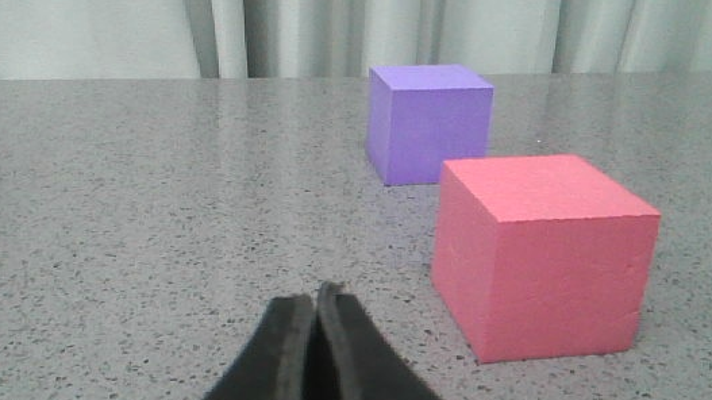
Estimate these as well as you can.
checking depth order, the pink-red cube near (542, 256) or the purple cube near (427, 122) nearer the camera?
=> the pink-red cube
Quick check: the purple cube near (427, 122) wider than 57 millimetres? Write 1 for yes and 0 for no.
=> 1
